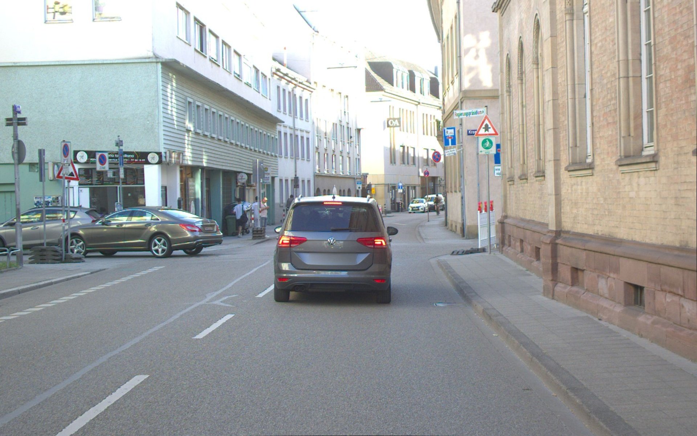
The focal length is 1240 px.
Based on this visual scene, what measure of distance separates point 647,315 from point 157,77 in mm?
31784

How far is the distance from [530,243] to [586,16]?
10.1 meters

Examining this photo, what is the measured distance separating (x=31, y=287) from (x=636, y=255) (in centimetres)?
1336

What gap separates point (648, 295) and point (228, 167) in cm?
4425

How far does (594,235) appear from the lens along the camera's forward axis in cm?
1568

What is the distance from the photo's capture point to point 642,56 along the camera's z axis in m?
13.4

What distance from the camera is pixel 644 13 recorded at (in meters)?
13.4

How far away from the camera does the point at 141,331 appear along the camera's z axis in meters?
14.5

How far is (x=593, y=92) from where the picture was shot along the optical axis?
16264 millimetres

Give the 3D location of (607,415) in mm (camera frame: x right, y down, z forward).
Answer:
(1790, 1372, 8524)

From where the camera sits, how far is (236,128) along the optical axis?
184ft

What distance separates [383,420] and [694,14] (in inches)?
190

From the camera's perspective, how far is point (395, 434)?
8.21 meters

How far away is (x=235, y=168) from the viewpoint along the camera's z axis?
192 feet

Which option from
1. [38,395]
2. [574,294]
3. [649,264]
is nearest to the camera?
[38,395]

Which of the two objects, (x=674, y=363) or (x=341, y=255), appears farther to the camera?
(x=341, y=255)

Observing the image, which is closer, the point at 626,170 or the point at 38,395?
the point at 38,395

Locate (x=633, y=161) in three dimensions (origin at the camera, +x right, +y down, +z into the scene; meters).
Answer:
(3.11, -0.57, 13.46)

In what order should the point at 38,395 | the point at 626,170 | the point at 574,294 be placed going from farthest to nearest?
1. the point at 574,294
2. the point at 626,170
3. the point at 38,395

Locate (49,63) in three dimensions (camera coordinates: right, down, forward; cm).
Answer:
(-1015, -511, 4257)

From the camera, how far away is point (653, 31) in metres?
13.3

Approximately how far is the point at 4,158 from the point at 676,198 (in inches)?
1350

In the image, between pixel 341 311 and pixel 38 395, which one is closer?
pixel 38 395
